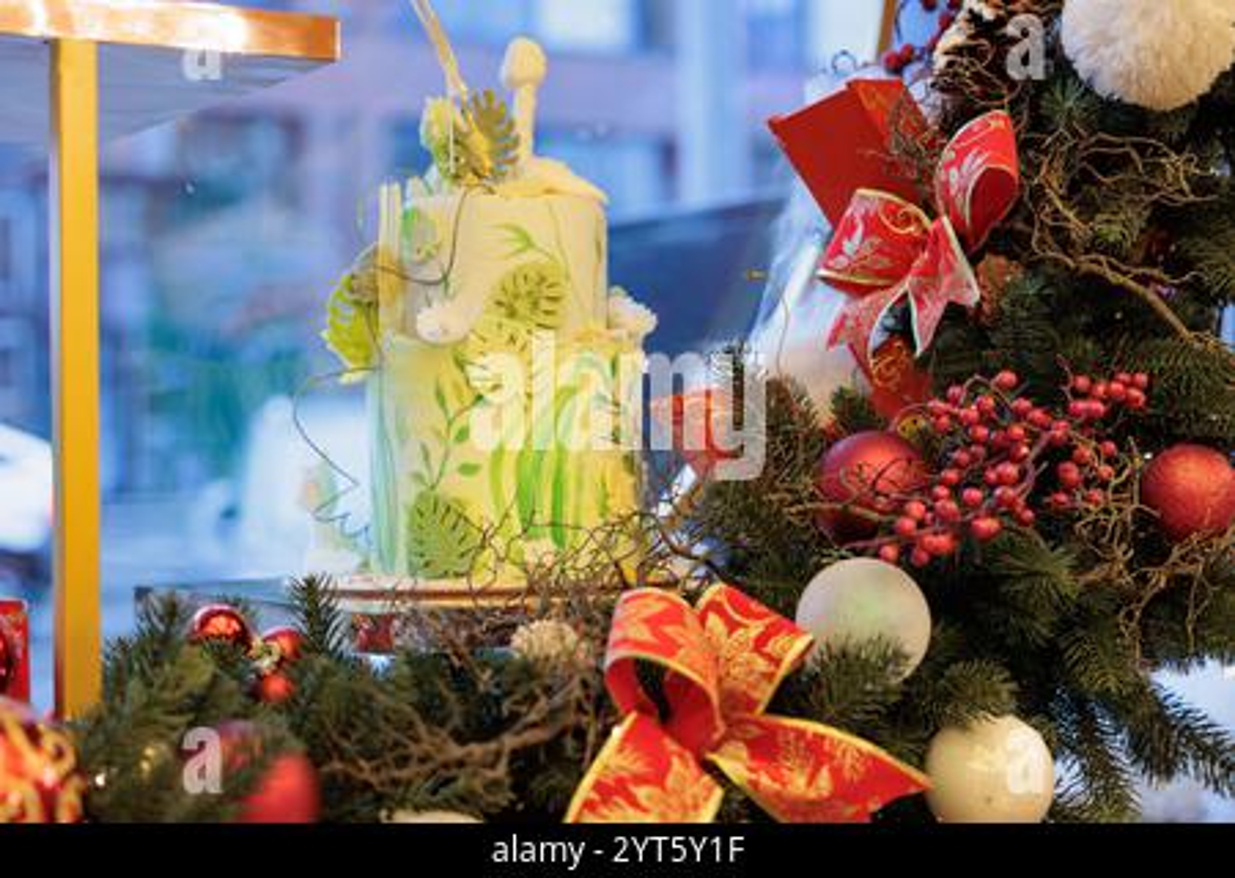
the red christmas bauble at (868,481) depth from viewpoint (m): 1.696
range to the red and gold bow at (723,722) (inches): 60.9
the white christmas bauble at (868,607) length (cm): 7.6
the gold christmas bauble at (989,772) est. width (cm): 7.4
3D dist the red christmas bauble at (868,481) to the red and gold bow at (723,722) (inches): 8.8
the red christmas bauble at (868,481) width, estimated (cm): 7.5
